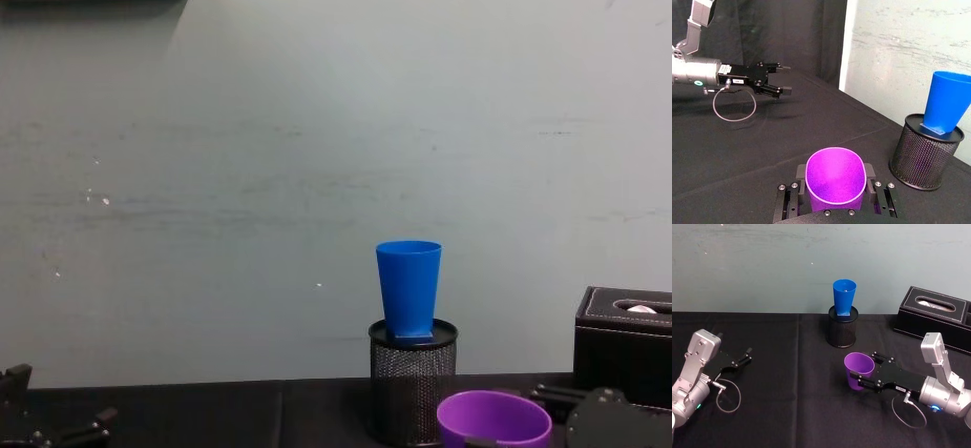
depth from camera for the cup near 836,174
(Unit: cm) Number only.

17.2

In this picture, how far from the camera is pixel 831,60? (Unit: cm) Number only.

100.9

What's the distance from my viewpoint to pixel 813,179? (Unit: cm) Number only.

16.7

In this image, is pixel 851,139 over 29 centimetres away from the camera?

Yep

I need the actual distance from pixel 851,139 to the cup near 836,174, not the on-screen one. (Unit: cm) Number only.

24.5

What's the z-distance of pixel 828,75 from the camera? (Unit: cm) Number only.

104.4

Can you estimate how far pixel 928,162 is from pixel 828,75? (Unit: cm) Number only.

83.2

